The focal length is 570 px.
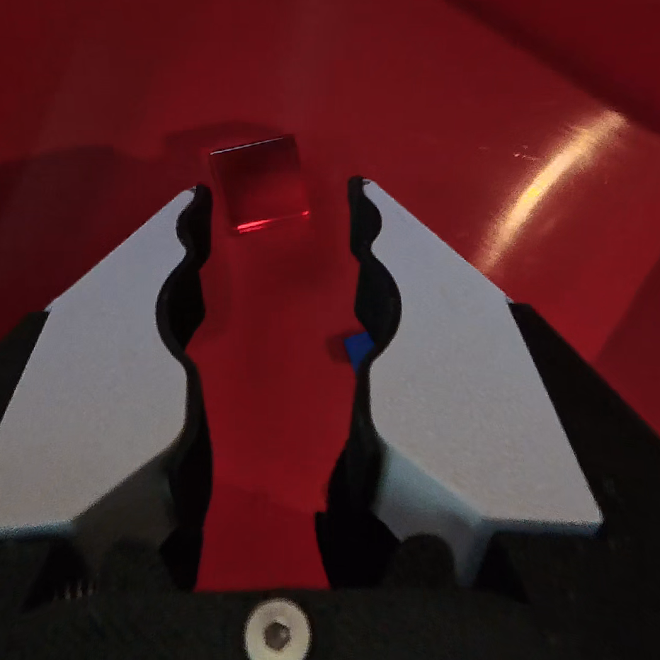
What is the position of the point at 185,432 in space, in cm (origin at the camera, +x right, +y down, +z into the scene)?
(-1.9, 1.2, 7.5)

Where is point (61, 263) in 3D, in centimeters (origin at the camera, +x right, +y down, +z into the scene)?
(-8.6, -2.3, 17.5)

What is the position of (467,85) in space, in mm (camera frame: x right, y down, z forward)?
(43, -78, 173)

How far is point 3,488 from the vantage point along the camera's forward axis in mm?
68

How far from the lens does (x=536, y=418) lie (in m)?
0.08

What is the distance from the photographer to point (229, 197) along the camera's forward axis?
0.15 metres

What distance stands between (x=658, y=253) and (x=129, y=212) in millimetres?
180

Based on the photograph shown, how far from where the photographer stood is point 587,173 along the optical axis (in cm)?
18.9

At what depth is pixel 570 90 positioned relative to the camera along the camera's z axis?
177 millimetres

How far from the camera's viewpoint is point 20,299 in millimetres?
178

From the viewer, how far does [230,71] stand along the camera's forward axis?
0.16 meters

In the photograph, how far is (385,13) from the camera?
0.528ft

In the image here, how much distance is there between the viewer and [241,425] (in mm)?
208
